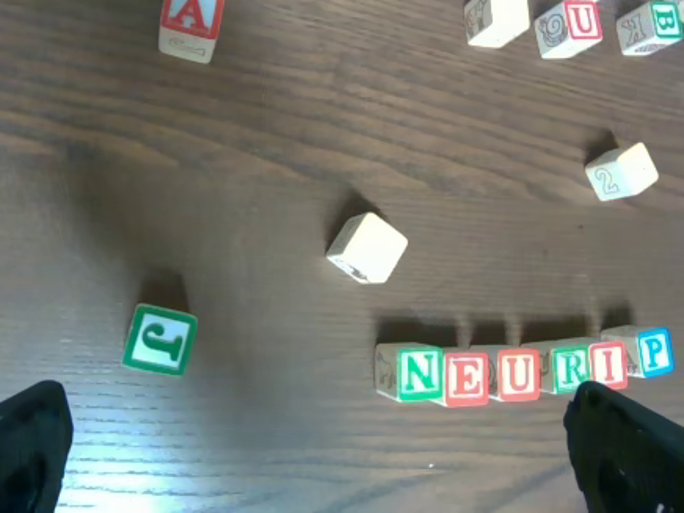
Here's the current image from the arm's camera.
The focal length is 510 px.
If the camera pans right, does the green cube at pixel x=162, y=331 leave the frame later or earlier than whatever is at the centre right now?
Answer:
earlier
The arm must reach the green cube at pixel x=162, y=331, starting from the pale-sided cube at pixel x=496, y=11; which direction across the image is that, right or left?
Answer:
left
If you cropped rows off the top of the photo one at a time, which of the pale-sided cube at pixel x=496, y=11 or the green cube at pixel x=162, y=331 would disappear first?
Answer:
the pale-sided cube
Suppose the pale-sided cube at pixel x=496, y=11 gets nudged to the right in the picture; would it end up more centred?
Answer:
no
